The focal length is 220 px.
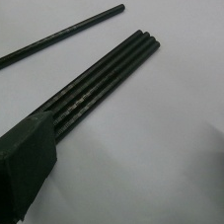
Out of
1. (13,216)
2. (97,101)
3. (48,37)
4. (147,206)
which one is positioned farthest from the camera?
(48,37)

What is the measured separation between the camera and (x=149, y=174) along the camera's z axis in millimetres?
97

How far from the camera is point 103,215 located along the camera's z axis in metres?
0.091

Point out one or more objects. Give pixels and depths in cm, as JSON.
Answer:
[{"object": "single chopstick", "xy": [29, 47], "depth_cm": 13.5}]

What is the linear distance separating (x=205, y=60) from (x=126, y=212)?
9.5 cm

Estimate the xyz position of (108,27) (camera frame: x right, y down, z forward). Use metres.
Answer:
(-0.002, -0.056, 0.142)

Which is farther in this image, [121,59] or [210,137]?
[121,59]

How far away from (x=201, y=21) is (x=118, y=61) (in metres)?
0.068

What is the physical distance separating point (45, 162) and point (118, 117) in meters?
0.044

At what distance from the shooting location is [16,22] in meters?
0.149

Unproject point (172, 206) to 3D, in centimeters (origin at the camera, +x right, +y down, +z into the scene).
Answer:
(2.6, 4.0, 9.0)

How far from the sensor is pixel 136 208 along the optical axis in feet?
0.298

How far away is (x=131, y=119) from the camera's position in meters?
0.110

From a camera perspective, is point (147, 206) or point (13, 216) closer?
point (13, 216)

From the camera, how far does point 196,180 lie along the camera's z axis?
0.309 ft

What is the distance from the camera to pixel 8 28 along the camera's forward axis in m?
0.146

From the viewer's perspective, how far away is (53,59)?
13.1cm

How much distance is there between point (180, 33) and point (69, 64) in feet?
0.240
